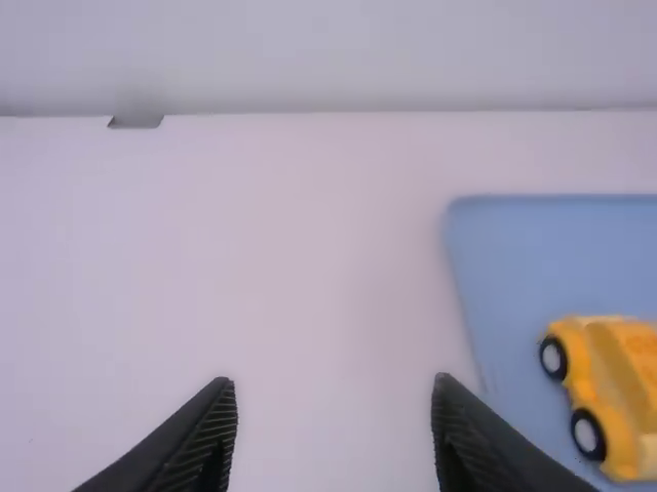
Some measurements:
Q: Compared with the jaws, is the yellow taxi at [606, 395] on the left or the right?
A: Right
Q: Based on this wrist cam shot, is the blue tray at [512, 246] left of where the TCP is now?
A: No
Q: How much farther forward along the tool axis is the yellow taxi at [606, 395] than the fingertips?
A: Approximately 0.101 meters
